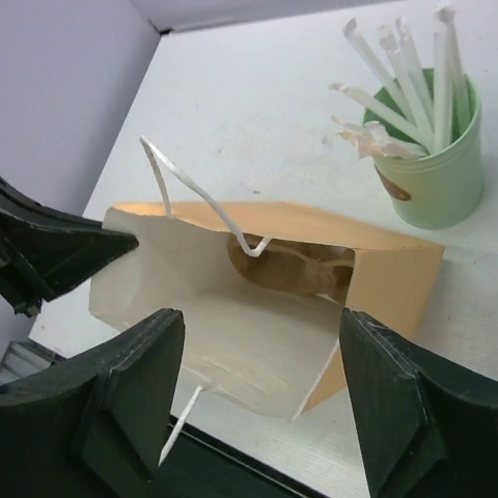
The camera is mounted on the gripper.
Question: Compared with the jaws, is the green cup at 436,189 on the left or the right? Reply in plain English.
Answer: To reach the green cup at 436,189, the hand has to go right.

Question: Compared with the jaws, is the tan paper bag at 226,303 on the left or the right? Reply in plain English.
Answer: To reach the tan paper bag at 226,303, the hand has to go left.

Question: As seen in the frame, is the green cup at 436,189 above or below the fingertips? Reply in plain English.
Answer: In the frame, the green cup at 436,189 is above the fingertips.

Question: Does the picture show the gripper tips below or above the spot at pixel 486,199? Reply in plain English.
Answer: In the picture, the gripper tips are below the spot at pixel 486,199.

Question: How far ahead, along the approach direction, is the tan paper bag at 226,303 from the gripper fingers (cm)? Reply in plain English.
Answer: In the pointing direction, the distance still to close between the jaws and the tan paper bag at 226,303 is 15.5 cm.

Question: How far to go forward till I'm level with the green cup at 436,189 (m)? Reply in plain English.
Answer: The gripper's remaining advance to be level with the green cup at 436,189 is 0.222 m.

